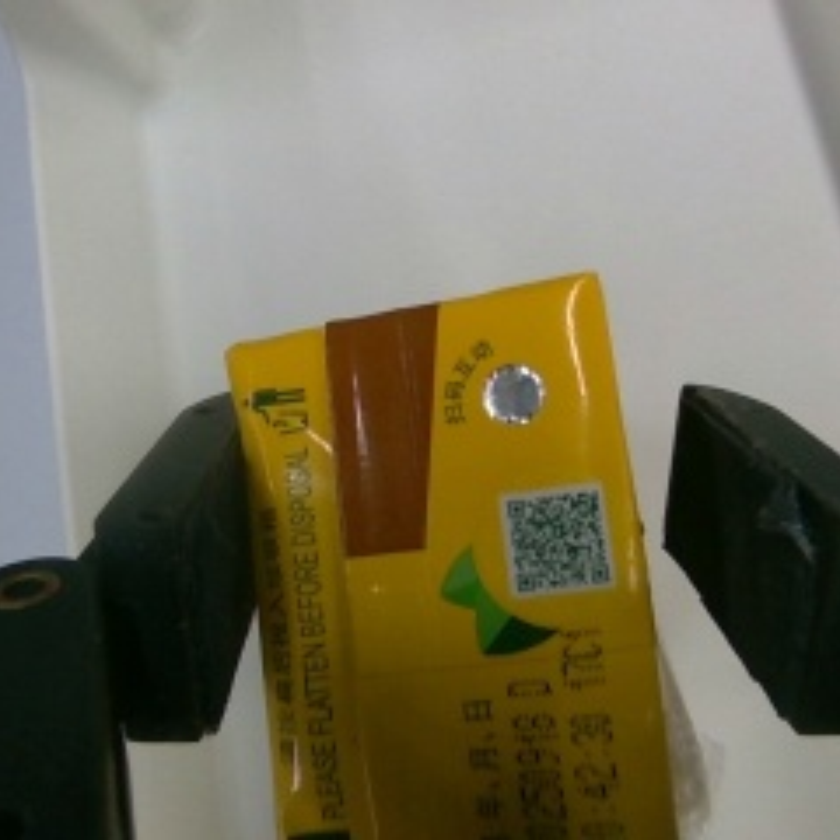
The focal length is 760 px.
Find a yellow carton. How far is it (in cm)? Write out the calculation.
Pixel: (460, 638)
Edge pixels: (260, 597), (642, 555)
Apparent span = sqrt((642 - 260)^2 + (597 - 555)^2) = 384 px
True span: about 3.5 cm
Depth = focal length * true span / apparent span = 760 * 3.5 / 384 = 6.9 cm
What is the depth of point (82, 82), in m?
0.194
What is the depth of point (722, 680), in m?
0.164
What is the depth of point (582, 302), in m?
0.073
